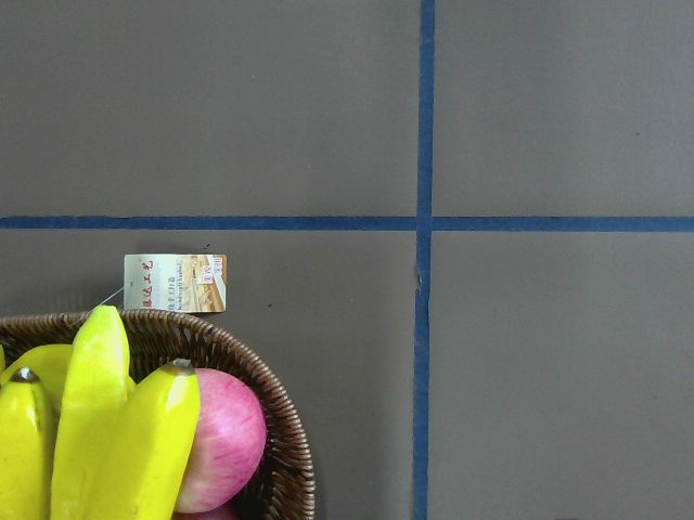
Q: closest to cam between the pink apple seen at 222,439 and point 74,122?
A: pink apple seen at 222,439
Q: Estimate the real-world distance between the pink apple seen at 222,439 and the paper tag seen at 175,282. Report lengths in inches.
A: 5.0
Q: Please compute the straight-line distance between point 74,122 and point 172,389. Report lengths in inches.
A: 10.1
Q: What distance is the paper tag seen at 175,282 from the camera at in inches?
A: 14.2
Q: How much farther from the camera is point 260,83 than point 172,389 in inches?
A: 4.6
Q: For this image, is point 637,109 less than 17 inches away from the camera?
A: Yep
Q: Tell me which of point 449,288 and point 209,467 is more distant from the lens.
A: point 449,288
Q: What's the length of the vector from point 654,92 to point 260,83 in inches?
A: 10.8
